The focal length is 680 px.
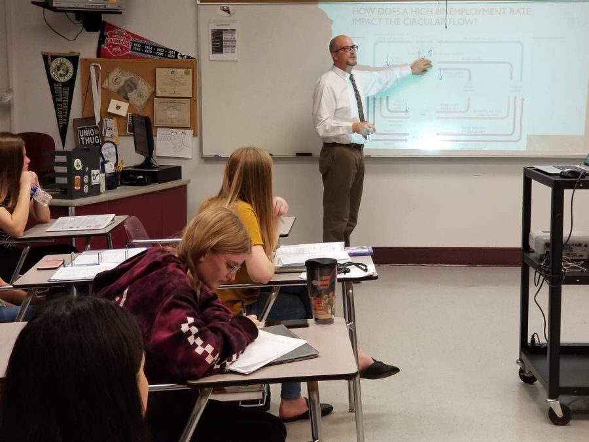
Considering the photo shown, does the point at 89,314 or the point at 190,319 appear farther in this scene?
the point at 190,319

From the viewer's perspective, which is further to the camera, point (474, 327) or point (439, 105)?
point (439, 105)

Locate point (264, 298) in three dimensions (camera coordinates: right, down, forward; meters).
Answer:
(-0.12, 0.31, 2.77)

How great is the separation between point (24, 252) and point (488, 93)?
11.6ft

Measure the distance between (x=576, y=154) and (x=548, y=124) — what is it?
12.7 inches

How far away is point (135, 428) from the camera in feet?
3.10

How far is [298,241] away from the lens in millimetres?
5551

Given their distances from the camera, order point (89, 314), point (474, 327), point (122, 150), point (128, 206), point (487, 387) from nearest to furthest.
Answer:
point (89, 314)
point (487, 387)
point (474, 327)
point (128, 206)
point (122, 150)

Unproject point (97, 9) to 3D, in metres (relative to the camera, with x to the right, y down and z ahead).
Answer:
(-1.46, -1.56, 5.07)

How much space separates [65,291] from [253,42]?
273 cm

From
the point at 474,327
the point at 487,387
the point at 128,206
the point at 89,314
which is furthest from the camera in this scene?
the point at 128,206

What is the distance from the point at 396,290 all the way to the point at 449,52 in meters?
1.88

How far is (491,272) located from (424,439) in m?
2.83

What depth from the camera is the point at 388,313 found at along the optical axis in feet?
13.8

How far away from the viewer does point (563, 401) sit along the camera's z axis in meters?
2.93

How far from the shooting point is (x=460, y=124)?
528 cm

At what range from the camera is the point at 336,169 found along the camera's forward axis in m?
4.98

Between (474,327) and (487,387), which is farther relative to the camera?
(474,327)

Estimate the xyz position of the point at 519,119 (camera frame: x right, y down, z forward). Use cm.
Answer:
(173, -78, 525)

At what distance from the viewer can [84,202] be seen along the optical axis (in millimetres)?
4117

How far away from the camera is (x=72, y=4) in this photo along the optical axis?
5.02 meters

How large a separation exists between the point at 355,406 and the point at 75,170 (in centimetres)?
255

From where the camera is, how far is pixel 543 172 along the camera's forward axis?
282 centimetres
